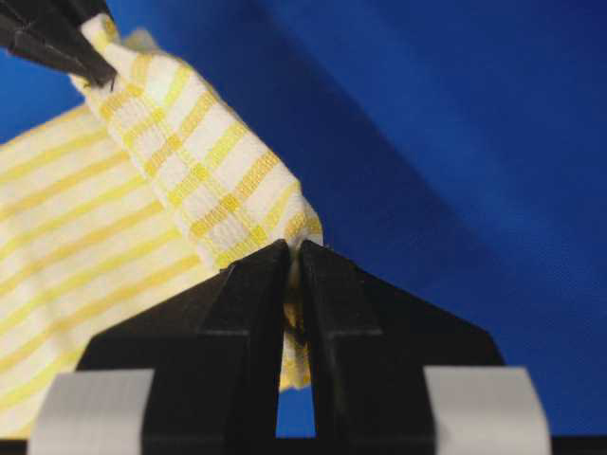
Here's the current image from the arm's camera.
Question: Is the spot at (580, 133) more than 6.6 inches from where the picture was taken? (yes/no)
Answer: yes

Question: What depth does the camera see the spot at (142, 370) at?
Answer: 3.0 inches

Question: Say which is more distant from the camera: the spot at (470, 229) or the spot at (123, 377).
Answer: the spot at (470, 229)

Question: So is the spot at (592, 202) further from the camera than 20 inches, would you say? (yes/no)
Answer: no

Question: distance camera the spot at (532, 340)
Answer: 8.2 inches

